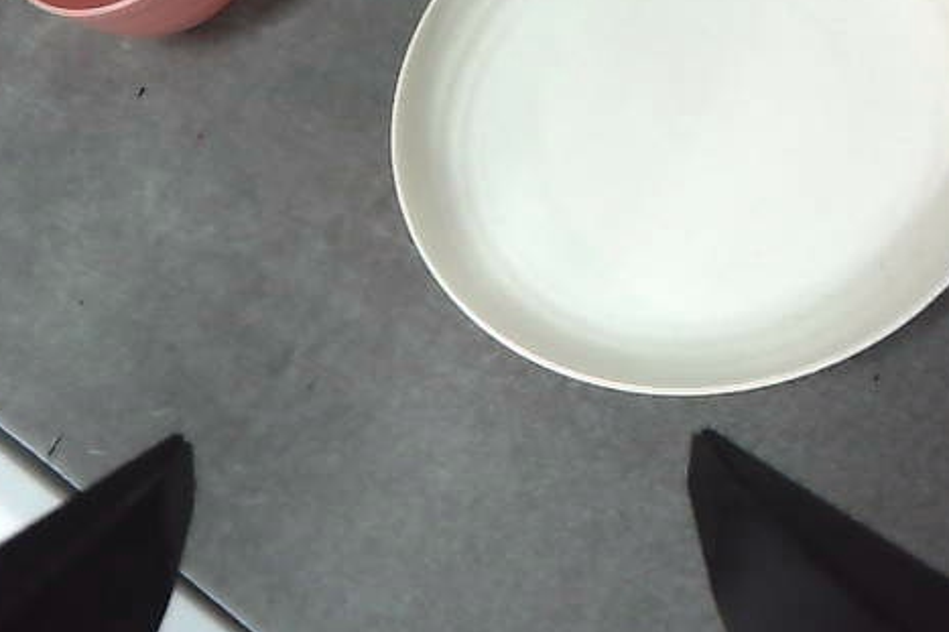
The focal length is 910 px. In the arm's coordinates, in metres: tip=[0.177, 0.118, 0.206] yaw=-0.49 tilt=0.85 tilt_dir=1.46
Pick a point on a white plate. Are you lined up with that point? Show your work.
White plate: pixel (712, 108)
Where the gripper would land, going straight down: (669, 560)
Gap right in the picture ≈ 0.030 m
Gap up in the picture ≈ 0.148 m
Picture right, in the arm's axes = (cos(yaw), sin(yaw)) = (cos(-0.49), sin(-0.49)) = (0.882, -0.471)
Picture up, in the arm's axes = (-sin(yaw), cos(yaw)) = (0.471, 0.882)
Move = gap right * picture right + gap up * picture up = 0.030 * (0.882, -0.471) + 0.148 * (0.471, 0.882) = (0.096, 0.116) m
Goal = tip + move = (0.177, 0.118) + (0.096, 0.116) = (0.273, 0.234) m
Distance to move = sqrt(0.096^2 + 0.116^2) = 0.151 m
Lined up (within 0.02 m)? 0.151 >= 0.02, so no
